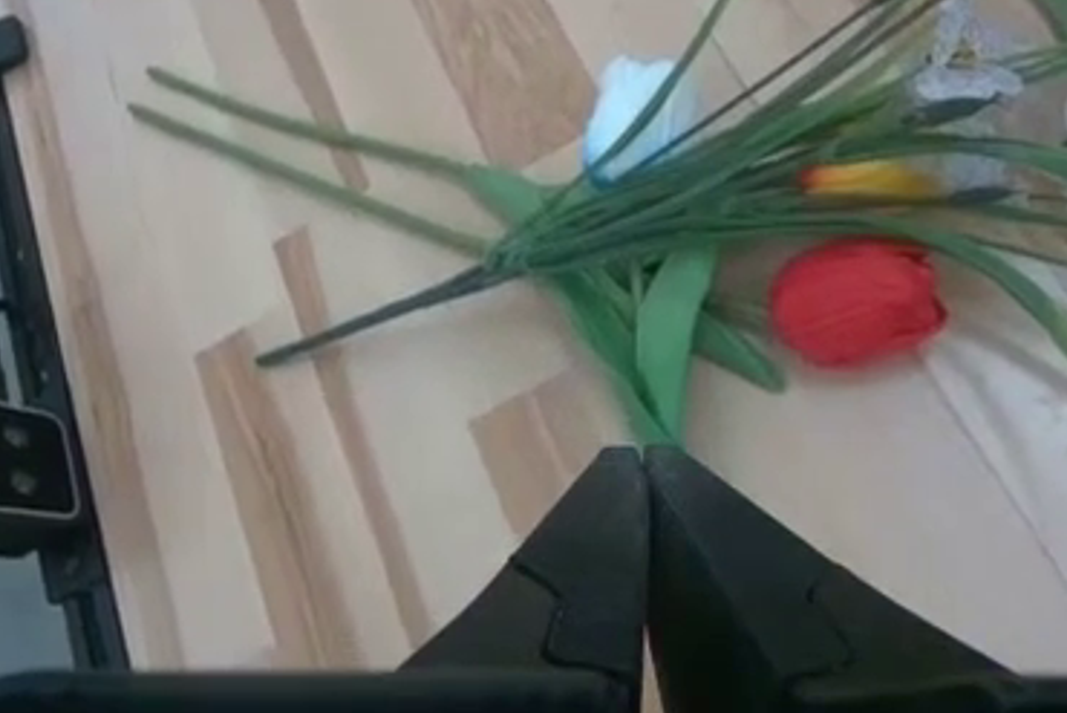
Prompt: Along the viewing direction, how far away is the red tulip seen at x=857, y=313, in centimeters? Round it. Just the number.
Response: 25

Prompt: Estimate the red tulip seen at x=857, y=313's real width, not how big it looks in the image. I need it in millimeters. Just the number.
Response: 45

